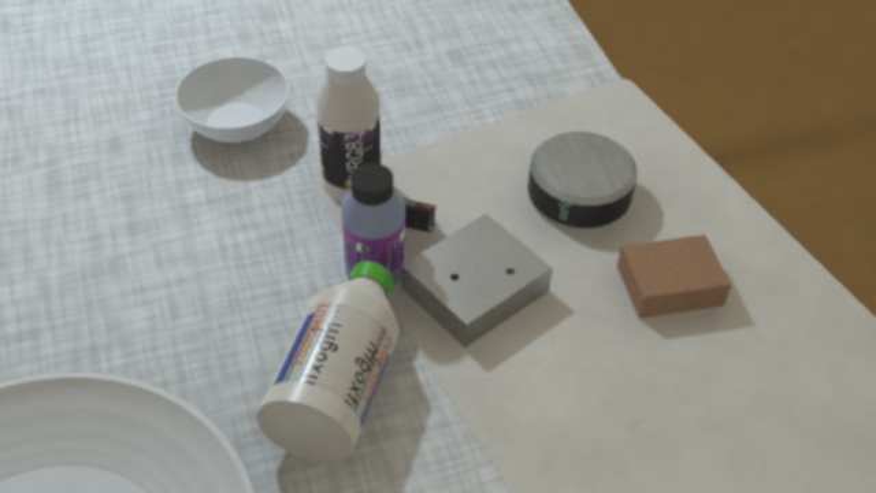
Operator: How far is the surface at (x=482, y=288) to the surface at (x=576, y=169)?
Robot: 0.141 meters
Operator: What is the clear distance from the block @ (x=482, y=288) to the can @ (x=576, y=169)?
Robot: 0.049 meters
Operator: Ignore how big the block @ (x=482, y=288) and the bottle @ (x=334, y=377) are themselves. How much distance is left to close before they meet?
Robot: 0.018 meters
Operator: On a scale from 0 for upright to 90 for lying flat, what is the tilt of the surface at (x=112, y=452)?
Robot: 62°
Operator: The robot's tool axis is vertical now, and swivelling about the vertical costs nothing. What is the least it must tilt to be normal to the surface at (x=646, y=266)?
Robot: 0°
